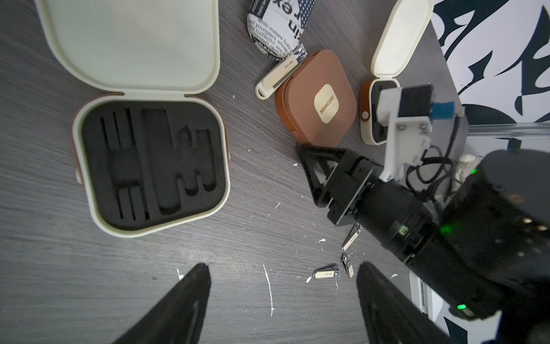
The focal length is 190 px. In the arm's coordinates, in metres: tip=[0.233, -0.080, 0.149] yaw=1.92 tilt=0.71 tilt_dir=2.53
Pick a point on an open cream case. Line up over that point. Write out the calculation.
Open cream case: at (134, 44)
Spot straight below the gripper: (212, 212)
Error right in the image ≈ -0.054 m
Error up in the image ≈ 0.132 m
Image right, in the arm's axes = (cos(yaw), sin(yaw)) = (cos(1.92), sin(1.92)) = (-0.342, 0.940)
Image up, in the arm's axes = (-sin(yaw), cos(yaw)) = (-0.940, -0.342)
Move = error right × image right + error up × image up = -0.054 × (-0.342, 0.940) + 0.132 × (-0.940, -0.342) = (-0.106, -0.096) m
Goal = tip + move = (0.233, -0.080) + (-0.106, -0.096) = (0.127, -0.176) m
Length of the move = √((-0.106)² + (-0.096)²) = 0.143 m
Already lined up (within 0.02 m)? 0.143 ≥ 0.02, so no
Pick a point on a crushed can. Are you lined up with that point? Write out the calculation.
Crushed can: at (276, 27)
Spot straight below the gripper: (212, 212)
Error right in the image ≈ 0.066 m
Error up in the image ≈ 0.174 m
Image right, in the arm's axes = (cos(yaw), sin(yaw)) = (cos(1.92), sin(1.92)) = (-0.342, 0.940)
Image up, in the arm's axes = (-sin(yaw), cos(yaw)) = (-0.940, -0.342)
Move = error right × image right + error up × image up = 0.066 × (-0.342, 0.940) + 0.174 × (-0.940, -0.342) = (-0.186, 0.003) m
Goal = tip + move = (0.233, -0.080) + (-0.186, 0.003) = (0.047, -0.077) m
Length of the move = √((-0.186)² + 0.003²) = 0.186 m
Lined up (within 0.02 m)? 0.186 ≥ 0.02, so no
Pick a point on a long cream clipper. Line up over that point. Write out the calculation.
Long cream clipper: at (275, 77)
Spot straight below the gripper: (212, 212)
Error right in the image ≈ 0.078 m
Error up in the image ≈ 0.136 m
Image right, in the arm's axes = (cos(yaw), sin(yaw)) = (cos(1.92), sin(1.92)) = (-0.342, 0.940)
Image up, in the arm's axes = (-sin(yaw), cos(yaw)) = (-0.940, -0.342)
Move = error right × image right + error up × image up = 0.078 × (-0.342, 0.940) + 0.136 × (-0.940, -0.342) = (-0.155, 0.027) m
Goal = tip + move = (0.233, -0.080) + (-0.155, 0.027) = (0.078, -0.053) m
Length of the move = √((-0.155)² + 0.027²) = 0.157 m
Already lined up (within 0.02 m)? 0.157 ≥ 0.02, so no
